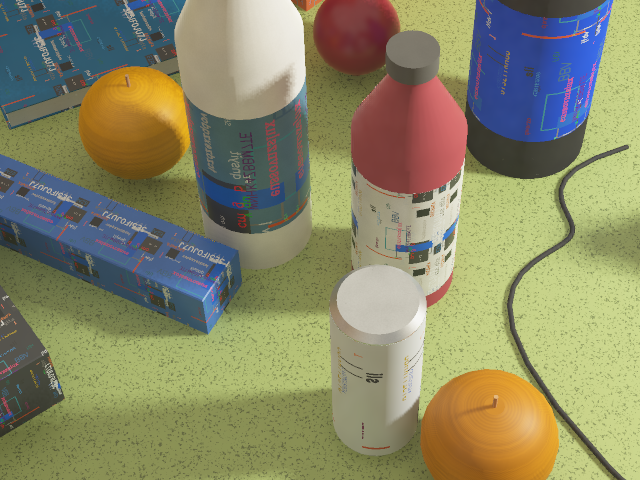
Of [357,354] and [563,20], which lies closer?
[357,354]

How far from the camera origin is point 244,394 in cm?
80.5

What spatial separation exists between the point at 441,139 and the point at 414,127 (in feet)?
0.063

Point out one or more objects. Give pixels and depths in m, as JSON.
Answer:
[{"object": "ball", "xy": [355, 34], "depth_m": 0.925}, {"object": "can", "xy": [376, 358], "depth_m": 0.682}]

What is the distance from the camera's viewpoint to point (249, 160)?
774mm

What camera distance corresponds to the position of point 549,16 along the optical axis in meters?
0.784

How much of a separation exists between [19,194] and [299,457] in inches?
10.48

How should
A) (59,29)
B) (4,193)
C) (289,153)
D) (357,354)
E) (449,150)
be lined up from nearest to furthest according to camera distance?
(357,354), (449,150), (289,153), (4,193), (59,29)

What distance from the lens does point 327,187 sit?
0.907 metres

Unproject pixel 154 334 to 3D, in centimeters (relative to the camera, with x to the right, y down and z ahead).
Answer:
(-10.9, 6.2, 83.4)

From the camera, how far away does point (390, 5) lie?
94.3cm

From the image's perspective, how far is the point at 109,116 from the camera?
0.861 meters

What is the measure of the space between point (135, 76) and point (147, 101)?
0.024m

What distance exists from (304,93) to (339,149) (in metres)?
0.163

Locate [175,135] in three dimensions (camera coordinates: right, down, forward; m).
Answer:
(-0.100, -0.073, 0.875)

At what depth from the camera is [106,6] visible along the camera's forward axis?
1.003m

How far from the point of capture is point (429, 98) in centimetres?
70.9

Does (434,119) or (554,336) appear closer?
(434,119)
